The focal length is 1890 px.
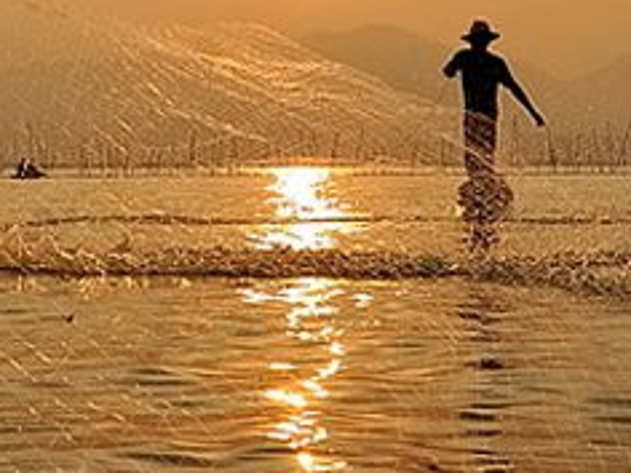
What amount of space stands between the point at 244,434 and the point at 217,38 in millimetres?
18811

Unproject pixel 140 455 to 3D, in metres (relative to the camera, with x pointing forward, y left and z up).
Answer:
(9.19, 0.85, -1.07)

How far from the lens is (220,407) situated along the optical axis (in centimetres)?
1111

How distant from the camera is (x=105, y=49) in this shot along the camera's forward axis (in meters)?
24.5

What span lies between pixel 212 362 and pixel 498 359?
2.04 m

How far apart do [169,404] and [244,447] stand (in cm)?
172

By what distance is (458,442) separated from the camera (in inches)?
392

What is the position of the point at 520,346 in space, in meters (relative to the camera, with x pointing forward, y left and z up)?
(14.99, -1.50, -0.84)

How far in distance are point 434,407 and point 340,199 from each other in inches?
2320

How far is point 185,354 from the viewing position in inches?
559

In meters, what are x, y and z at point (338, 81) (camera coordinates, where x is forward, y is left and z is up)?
(27.38, -0.26, 2.19)

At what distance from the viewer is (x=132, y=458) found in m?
9.09

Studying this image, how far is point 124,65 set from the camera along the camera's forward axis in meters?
24.2

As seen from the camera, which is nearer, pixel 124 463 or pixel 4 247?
pixel 124 463

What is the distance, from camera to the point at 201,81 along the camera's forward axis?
24.0 m

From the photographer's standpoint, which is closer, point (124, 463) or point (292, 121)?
point (124, 463)

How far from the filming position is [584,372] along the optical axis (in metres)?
13.3

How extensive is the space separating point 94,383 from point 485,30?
1673cm

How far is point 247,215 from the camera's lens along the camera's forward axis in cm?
4770

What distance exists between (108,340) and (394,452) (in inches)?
229
